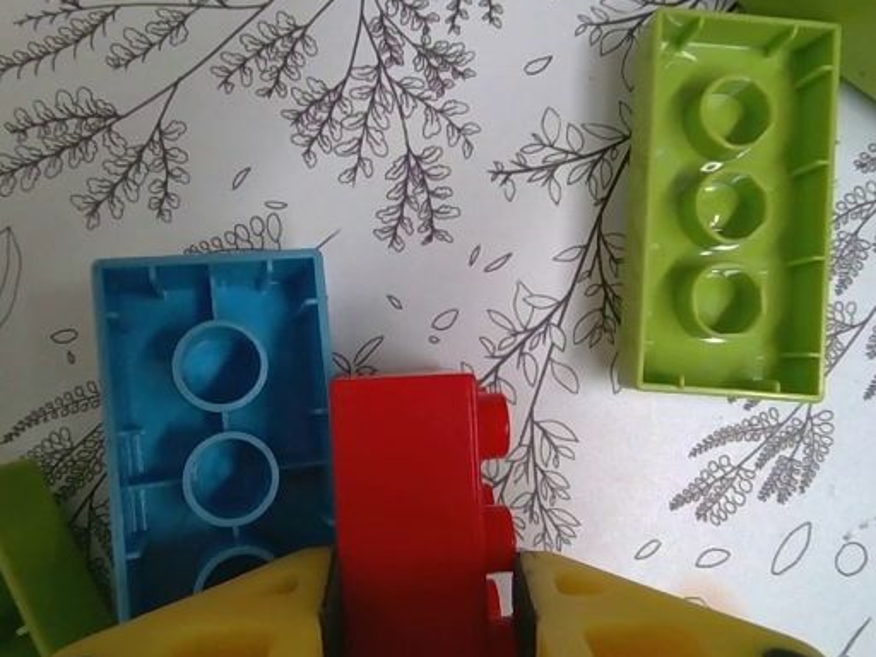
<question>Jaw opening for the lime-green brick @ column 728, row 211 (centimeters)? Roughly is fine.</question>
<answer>Approx. 3 cm</answer>
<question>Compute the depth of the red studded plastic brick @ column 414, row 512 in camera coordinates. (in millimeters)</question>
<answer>Approx. 82 mm</answer>
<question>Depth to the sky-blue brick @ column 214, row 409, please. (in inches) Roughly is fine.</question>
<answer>Approx. 4 in</answer>
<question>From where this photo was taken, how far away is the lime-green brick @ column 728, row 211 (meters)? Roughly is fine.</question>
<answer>Approx. 0.12 m</answer>
